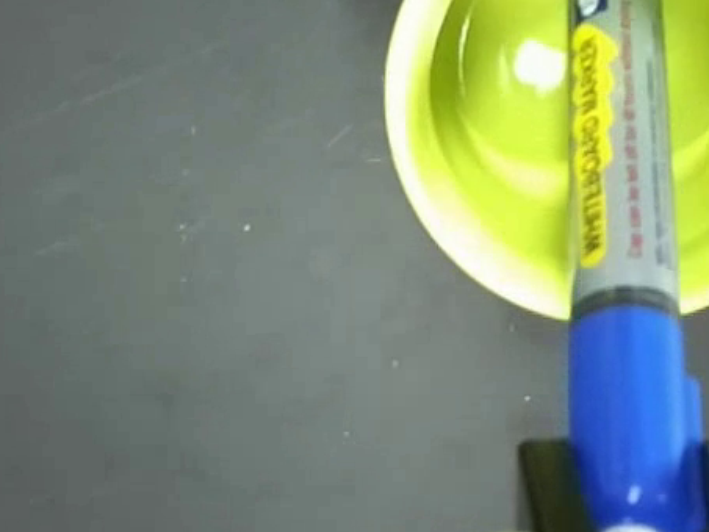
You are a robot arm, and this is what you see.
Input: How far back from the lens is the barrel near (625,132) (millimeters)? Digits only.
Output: 204
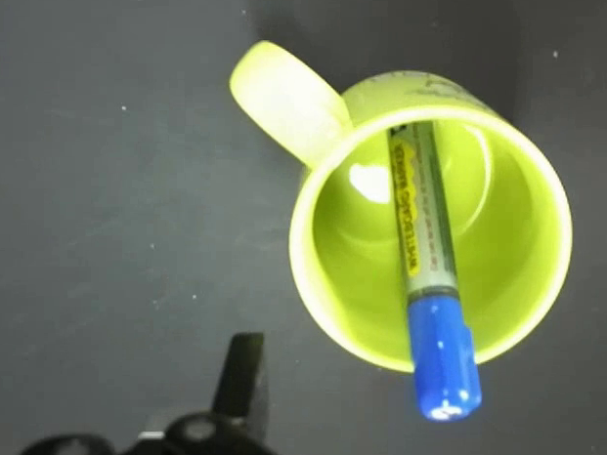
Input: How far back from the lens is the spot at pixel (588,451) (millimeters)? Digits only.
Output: 355
